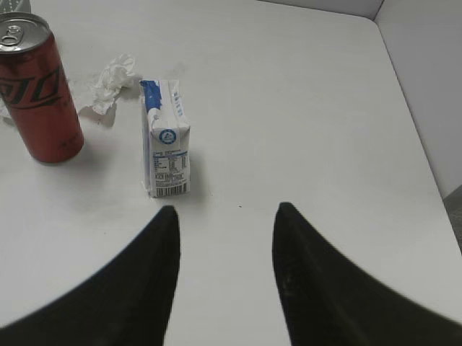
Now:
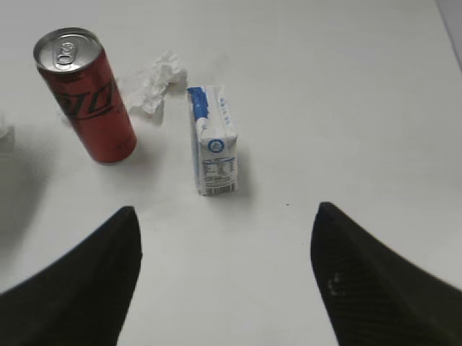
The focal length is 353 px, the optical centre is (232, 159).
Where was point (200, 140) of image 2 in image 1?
[151, 130]
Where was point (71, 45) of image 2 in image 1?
[17, 28]
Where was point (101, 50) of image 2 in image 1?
[50, 35]
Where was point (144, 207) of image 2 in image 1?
[91, 209]
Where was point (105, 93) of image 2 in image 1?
[52, 81]
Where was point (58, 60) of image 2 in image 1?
[2, 41]
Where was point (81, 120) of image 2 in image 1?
[23, 109]
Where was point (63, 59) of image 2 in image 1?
[7, 40]
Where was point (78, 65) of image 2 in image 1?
[23, 47]
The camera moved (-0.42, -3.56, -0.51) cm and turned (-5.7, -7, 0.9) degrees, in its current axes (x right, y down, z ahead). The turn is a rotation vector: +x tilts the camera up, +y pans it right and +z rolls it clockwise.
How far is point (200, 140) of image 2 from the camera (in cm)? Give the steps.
Match in image 1: (151, 130)
Lens distortion: small
Corrected for the turn = (151, 130) rotated by (5.7, 7, -0.9) degrees = (194, 96)
Shift in y = 96 - 140 = -44 px
Pixels from centre = 96 - 159 = -63 px
Depth = (focal length · move down - pixels from centre · move ahead) / shift = (353 · (-3.56) - (-63) · (-0.51)) / (-44) = (-1256.68 - 32.13) / (-44) = -1288.81 / (-44) = 29.3 cm
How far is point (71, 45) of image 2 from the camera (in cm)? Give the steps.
Match in image 1: (17, 28)
Lens distortion: small
Corrected for the turn = (17, 28) rotated by (5.7, 7, -0.9) degrees = (63, 0)
Shift in y = 0 - 45 = -45 px
Pixels from centre = 0 - 159 = -159 px
Depth = (focal length · move down - pixels from centre · move ahead) / shift = (353 · (-3.56) - (-159) · (-0.51)) / (-45) = (-1256.68 - 81.09) / (-45) = -1337.77 / (-45) = 29.7 cm
